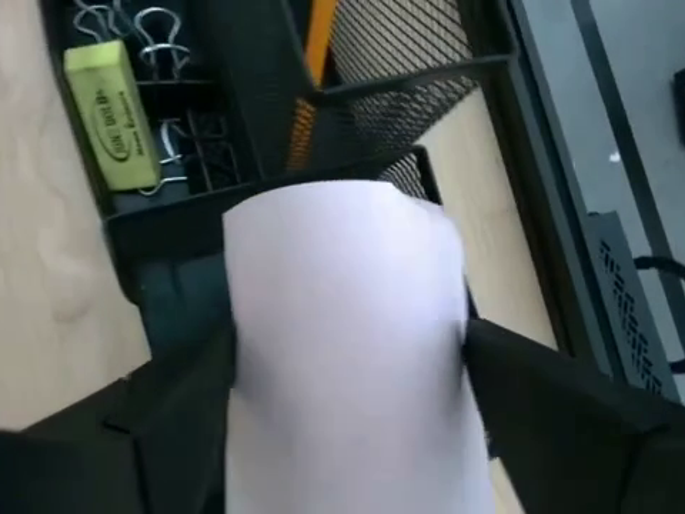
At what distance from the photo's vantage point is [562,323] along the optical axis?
223 mm

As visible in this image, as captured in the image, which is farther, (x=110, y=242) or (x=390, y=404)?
(x=110, y=242)

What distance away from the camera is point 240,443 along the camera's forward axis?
0.317 ft

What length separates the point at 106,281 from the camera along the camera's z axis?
0.167 metres

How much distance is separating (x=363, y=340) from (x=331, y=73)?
0.146 metres

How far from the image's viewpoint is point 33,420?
15.2 centimetres

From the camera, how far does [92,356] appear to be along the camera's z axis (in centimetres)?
16.1

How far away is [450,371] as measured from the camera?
0.321ft

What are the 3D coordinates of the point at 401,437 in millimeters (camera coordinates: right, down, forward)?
(11, 36, 92)

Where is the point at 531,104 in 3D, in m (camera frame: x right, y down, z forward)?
(0.089, -0.072, 0.227)

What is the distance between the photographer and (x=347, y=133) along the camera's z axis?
0.123 metres

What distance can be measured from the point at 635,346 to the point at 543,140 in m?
0.107

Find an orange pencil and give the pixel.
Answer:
(316,57)

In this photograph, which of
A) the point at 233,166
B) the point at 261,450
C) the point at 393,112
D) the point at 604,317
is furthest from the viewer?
the point at 604,317

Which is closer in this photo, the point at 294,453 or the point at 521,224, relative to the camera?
the point at 294,453

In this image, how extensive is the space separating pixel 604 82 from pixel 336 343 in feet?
3.941

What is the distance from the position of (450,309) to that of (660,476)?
48 millimetres

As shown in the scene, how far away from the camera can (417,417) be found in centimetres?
9.3

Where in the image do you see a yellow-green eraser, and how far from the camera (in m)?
(109, 116), 0.152 m
